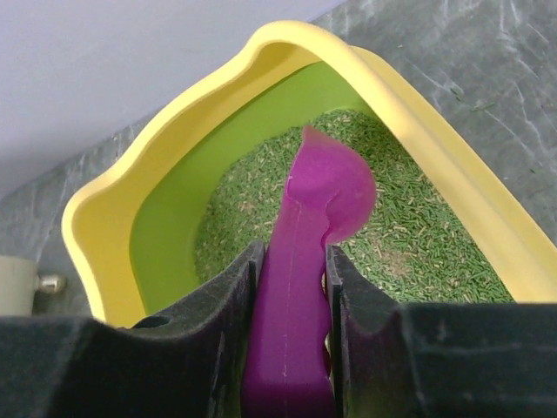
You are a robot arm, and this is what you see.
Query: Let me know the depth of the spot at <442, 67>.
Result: 33.3 centimetres
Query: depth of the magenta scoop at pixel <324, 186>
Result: 17.0 centimetres
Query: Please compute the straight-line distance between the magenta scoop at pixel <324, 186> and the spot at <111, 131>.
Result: 43.4 centimetres
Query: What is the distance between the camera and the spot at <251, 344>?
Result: 10.2 centimetres
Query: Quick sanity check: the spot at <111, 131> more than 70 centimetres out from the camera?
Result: No
